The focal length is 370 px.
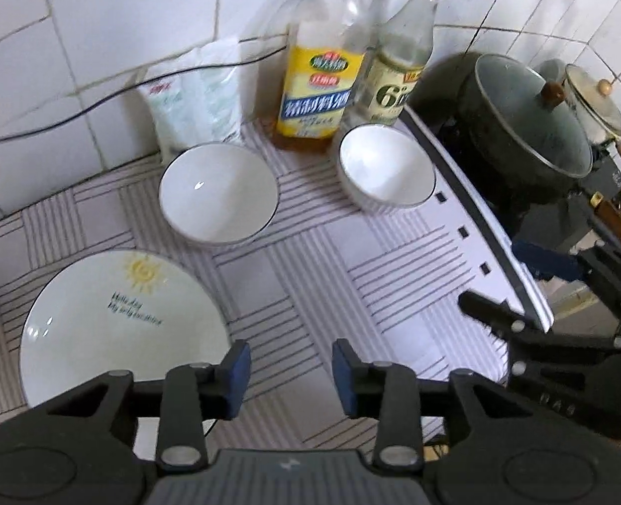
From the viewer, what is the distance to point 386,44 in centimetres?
37.3

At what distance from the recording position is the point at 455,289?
17.18 inches

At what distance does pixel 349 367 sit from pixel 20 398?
0.376 m

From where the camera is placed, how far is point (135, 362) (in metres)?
0.320

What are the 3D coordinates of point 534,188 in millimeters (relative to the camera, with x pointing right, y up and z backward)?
(342, 100, -485)

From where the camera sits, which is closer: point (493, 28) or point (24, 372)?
point (24, 372)

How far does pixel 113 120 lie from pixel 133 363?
26.2 cm

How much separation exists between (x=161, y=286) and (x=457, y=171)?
0.436m

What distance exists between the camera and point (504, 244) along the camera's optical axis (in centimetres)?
48.3

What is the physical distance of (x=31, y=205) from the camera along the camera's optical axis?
1.203 ft

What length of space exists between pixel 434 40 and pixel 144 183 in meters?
0.478

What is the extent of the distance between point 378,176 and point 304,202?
0.109 metres

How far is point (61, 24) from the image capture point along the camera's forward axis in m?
0.214

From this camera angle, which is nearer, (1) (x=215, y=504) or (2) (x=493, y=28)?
(1) (x=215, y=504)

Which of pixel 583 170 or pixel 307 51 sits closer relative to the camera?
pixel 307 51

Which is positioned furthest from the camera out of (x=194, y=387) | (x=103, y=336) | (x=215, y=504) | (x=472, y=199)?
(x=472, y=199)

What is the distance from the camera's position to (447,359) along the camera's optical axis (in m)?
0.397

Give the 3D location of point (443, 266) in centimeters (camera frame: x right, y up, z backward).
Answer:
(16.8, -1.6, -44.6)

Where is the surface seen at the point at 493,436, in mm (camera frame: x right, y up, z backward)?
(38, -37, -62)

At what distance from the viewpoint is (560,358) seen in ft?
0.514

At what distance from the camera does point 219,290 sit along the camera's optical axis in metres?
0.375

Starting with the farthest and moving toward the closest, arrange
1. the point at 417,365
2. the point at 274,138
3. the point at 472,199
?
1. the point at 472,199
2. the point at 274,138
3. the point at 417,365

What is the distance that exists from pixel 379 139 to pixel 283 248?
182 millimetres
